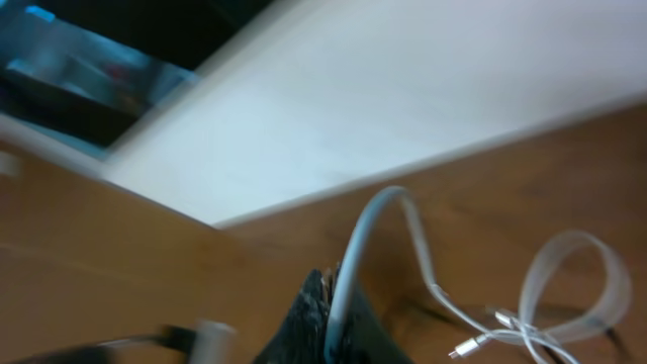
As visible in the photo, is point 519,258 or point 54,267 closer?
point 519,258

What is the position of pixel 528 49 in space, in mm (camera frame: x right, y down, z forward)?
(257, -163, 402)

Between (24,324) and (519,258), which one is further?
(24,324)

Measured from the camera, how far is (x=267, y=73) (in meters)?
0.495

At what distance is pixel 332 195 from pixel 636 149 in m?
0.527

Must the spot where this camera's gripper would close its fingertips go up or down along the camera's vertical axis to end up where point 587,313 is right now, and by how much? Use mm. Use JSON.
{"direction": "down", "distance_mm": 121}

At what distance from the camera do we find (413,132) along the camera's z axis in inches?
22.03

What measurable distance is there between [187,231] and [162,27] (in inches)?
25.76

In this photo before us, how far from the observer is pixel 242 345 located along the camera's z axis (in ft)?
2.414

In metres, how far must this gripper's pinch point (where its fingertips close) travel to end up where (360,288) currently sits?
0.537

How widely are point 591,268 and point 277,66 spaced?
488mm

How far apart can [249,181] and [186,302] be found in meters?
0.466

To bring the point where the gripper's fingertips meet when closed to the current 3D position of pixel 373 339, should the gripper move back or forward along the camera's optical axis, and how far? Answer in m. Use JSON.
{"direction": "back", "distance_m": 0.036}

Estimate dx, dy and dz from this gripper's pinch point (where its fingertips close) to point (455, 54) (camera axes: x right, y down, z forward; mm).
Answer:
(175, -199, 328)

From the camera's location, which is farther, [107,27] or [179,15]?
[107,27]

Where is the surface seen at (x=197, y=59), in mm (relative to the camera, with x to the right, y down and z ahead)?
(-222, -219, 589)

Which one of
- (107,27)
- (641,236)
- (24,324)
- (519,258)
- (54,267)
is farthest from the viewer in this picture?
(54,267)

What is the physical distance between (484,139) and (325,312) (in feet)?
1.829

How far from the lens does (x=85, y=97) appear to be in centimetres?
71.9

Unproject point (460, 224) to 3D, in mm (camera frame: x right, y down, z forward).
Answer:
(228, 72, 533)

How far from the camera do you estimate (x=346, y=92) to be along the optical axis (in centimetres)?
50.5

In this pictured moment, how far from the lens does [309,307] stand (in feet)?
0.233

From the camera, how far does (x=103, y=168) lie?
876mm

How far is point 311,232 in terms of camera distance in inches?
29.99

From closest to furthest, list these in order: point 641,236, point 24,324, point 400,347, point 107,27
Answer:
point 641,236, point 400,347, point 107,27, point 24,324

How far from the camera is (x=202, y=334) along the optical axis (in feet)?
0.996

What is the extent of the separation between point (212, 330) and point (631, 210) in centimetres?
50.0
